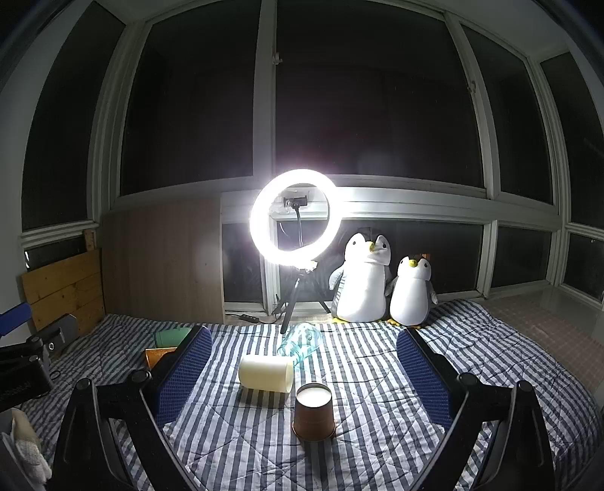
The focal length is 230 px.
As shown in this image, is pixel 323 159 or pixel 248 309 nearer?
pixel 323 159

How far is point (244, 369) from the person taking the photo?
0.409 meters

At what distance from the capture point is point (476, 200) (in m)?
0.695

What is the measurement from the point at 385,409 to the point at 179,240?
0.734m

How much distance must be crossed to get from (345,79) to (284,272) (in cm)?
76.2

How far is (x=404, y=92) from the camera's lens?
2.187ft

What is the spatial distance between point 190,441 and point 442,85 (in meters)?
1.376

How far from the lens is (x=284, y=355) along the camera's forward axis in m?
0.486

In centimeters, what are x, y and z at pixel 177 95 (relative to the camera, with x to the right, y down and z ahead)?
(-49.0, -64.8, 63.7)

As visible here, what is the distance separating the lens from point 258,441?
0.292m

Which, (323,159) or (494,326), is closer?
(494,326)

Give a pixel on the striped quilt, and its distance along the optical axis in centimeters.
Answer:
(377, 446), 27.1 centimeters

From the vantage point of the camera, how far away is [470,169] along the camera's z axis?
72.8cm

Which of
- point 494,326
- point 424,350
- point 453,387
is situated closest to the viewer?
point 453,387

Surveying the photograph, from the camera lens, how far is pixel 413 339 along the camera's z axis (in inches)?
3.80

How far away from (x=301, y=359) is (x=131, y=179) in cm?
90.0

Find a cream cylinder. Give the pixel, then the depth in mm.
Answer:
(266,372), 400 mm

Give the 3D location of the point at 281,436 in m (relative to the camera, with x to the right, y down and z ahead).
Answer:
(-0.035, 0.290, 0.305)

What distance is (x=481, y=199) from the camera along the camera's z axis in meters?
0.693

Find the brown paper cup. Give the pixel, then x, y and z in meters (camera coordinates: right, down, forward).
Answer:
(313, 413), at (0.015, 0.220, 0.287)
